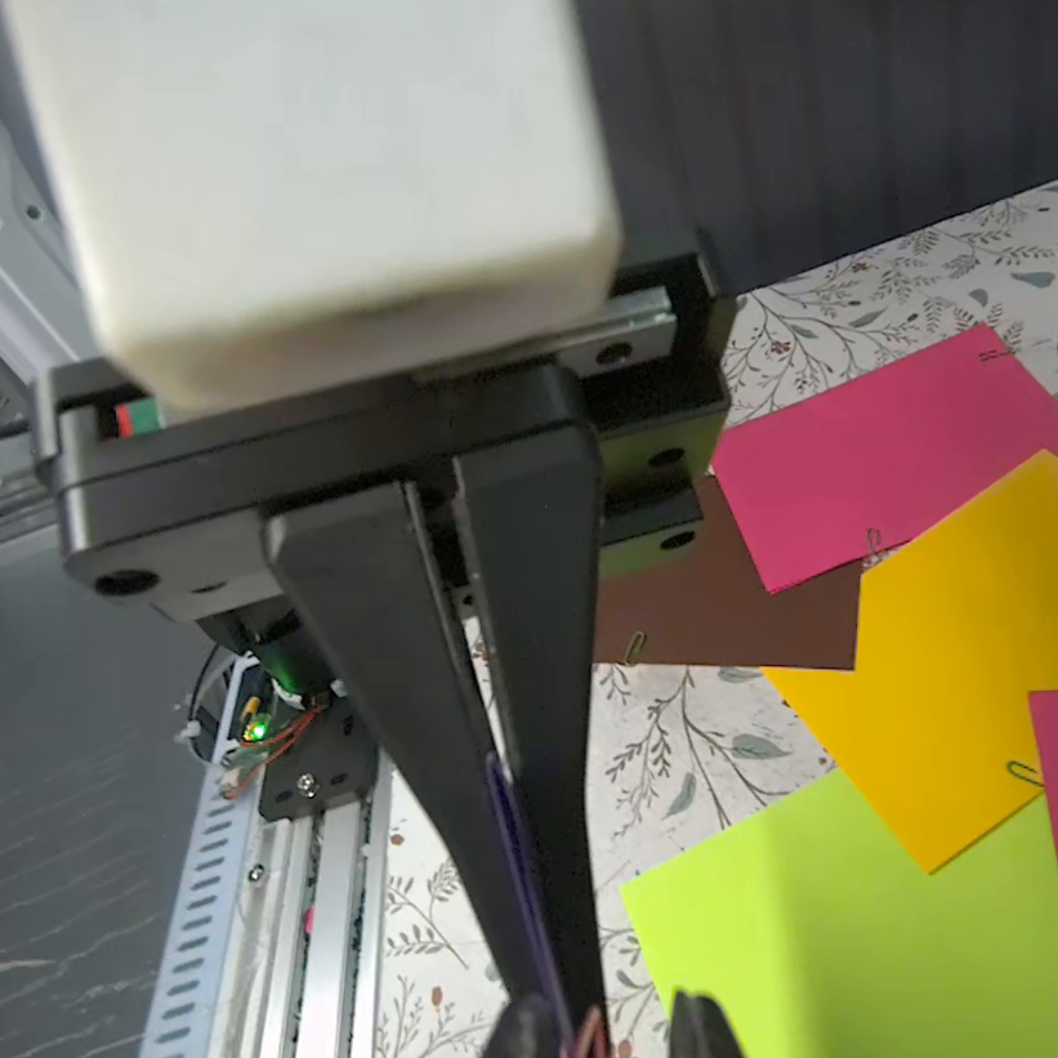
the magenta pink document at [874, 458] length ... 208 mm
